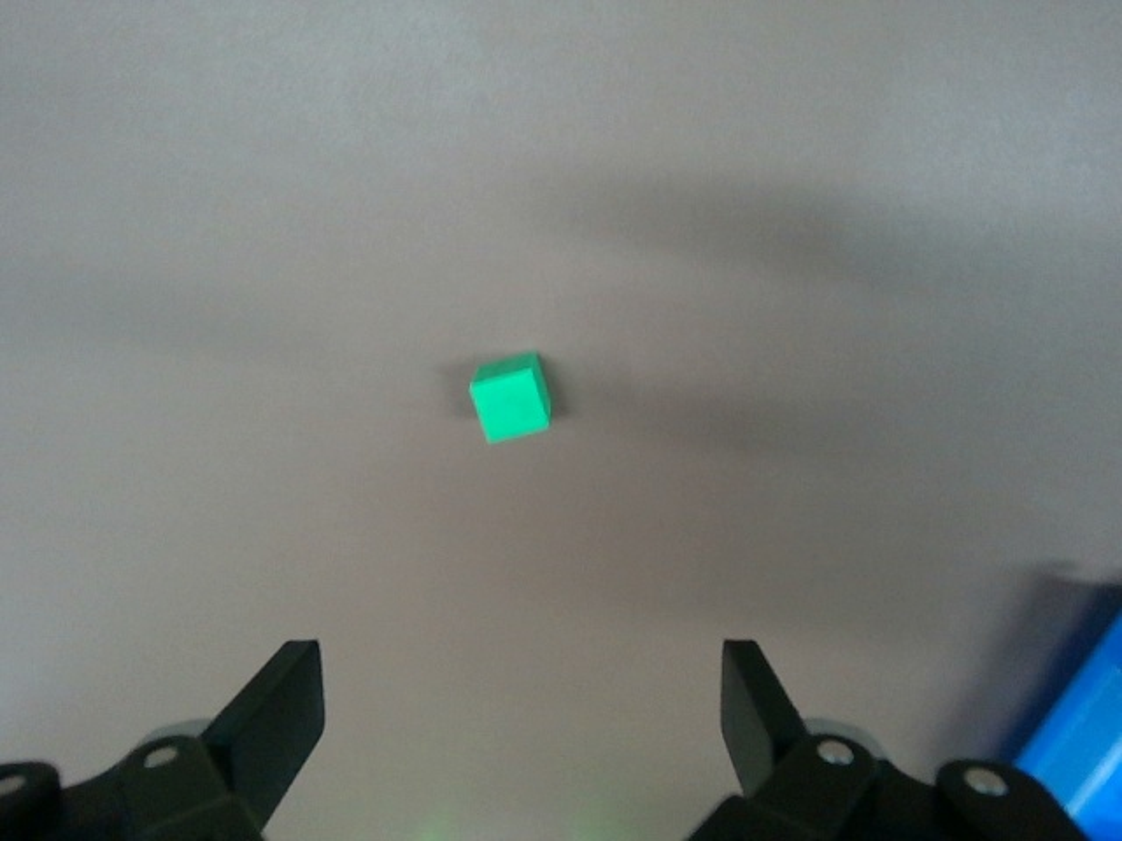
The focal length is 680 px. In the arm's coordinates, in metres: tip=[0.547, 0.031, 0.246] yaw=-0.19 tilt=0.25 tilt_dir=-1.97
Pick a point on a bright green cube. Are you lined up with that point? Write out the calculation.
Bright green cube: pixel (511, 398)
Spot straight below the gripper: (568, 403)
Gap right in the image: about -0.028 m
Gap up in the image: about 0.013 m
Image right, in the arm's axes = (cos(yaw), sin(yaw)) = (cos(-0.19), sin(-0.19)) = (0.982, -0.189)
Image up, in the arm's axes = (-sin(yaw), cos(yaw)) = (0.189, 0.982)
Move = gap right * image right + gap up * image up = -0.028 * (0.982, -0.189) + 0.013 * (0.189, 0.982) = (-0.025, 0.018) m
New position = tip + move = (0.547, 0.031) + (-0.025, 0.018) = (0.522, 0.049) m
Distance to move = sqrt((-0.025)^2 + 0.018^2) = 0.031 m
Lined up (within 0.02 m)? 0.031 >= 0.02, so no
